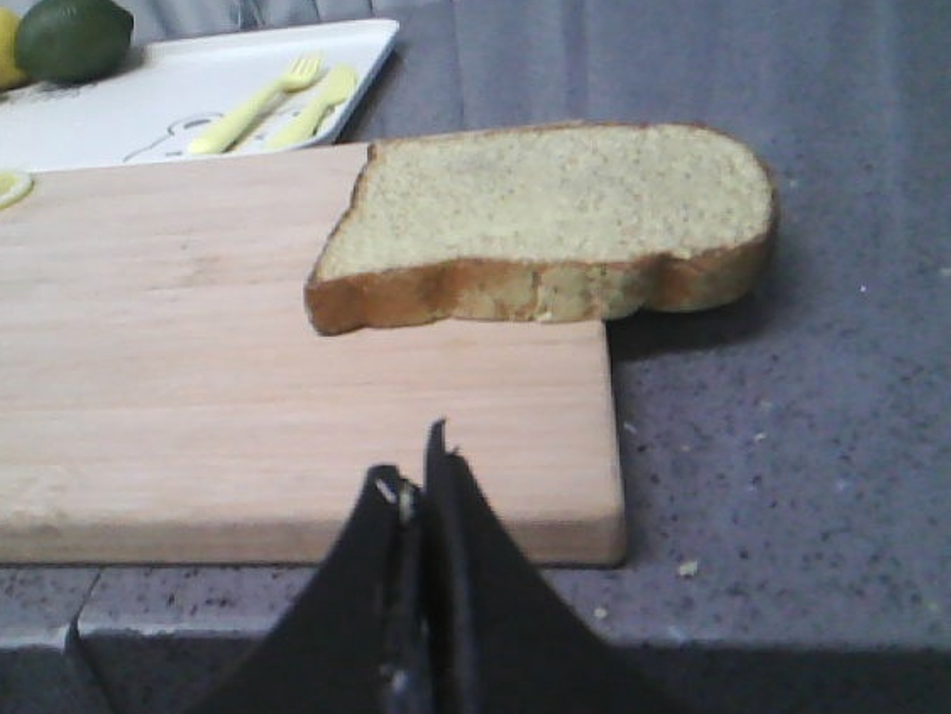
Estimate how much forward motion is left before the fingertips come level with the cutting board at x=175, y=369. Around 13.2 centimeters.
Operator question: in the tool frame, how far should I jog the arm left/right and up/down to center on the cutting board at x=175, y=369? Left 7.4 centimeters / down 3.9 centimeters.
